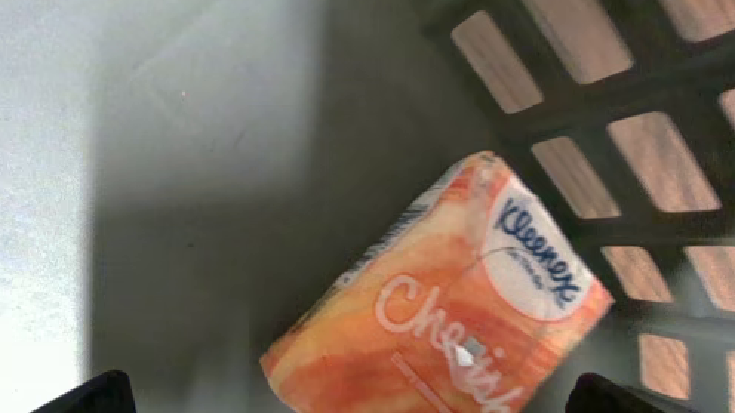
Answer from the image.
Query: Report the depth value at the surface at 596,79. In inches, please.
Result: Looks like 4.1 in.
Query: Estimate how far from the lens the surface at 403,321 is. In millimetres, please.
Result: It's about 106 mm away.
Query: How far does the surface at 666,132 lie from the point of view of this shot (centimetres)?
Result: That's 10.0 cm.
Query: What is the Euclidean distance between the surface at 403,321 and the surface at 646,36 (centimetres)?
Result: Around 7.3 cm, point to point.
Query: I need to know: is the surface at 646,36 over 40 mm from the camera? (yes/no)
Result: Yes.
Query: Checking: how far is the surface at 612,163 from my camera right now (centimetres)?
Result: Roughly 11.4 cm.
